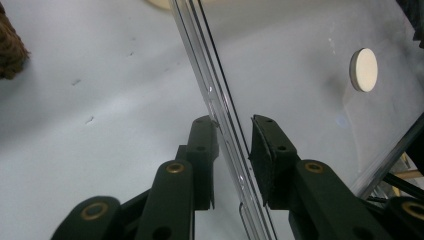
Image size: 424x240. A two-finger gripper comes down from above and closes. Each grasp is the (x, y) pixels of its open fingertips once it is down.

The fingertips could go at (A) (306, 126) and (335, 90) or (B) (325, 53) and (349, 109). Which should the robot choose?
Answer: B

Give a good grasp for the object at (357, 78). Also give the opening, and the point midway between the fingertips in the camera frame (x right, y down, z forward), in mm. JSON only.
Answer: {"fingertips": [[322, 60], [364, 97]], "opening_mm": 58, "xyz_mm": [123, -38, 201]}

